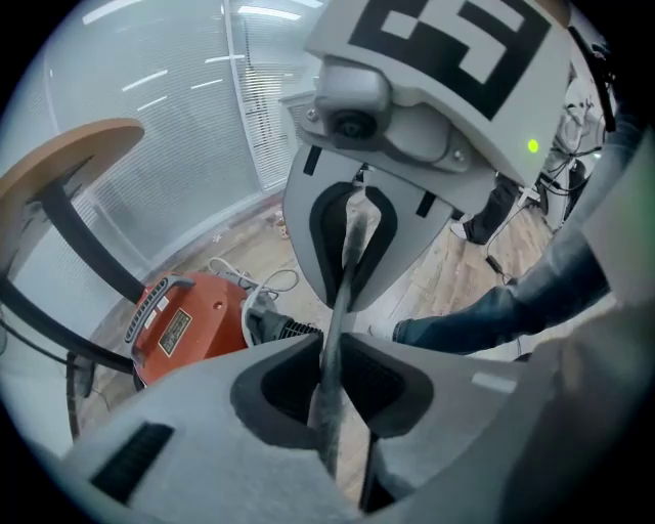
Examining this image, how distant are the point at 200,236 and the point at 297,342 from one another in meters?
1.29

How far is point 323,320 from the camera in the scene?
1.869 ft

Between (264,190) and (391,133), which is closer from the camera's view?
(391,133)

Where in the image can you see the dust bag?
(331, 394)

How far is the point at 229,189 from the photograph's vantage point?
991 millimetres

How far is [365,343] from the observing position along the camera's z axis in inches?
2.73

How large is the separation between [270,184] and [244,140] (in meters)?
0.42

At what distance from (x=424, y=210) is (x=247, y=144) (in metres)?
1.29

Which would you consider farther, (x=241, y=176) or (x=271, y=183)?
(x=271, y=183)

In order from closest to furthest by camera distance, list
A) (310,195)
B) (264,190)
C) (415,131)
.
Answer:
(415,131)
(310,195)
(264,190)

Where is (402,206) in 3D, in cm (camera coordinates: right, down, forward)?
(4.9, -3.4, 9.2)

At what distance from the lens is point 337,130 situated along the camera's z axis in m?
0.07

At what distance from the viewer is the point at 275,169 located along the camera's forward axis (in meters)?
1.17

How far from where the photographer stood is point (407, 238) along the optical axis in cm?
9.8

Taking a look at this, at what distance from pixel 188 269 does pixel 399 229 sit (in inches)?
44.16

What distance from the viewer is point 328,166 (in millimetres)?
94

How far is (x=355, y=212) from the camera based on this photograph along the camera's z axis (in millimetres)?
1029

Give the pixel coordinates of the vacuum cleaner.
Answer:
[173, 329]

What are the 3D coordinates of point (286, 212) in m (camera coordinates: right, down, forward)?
(-0.031, -0.034, 0.110)
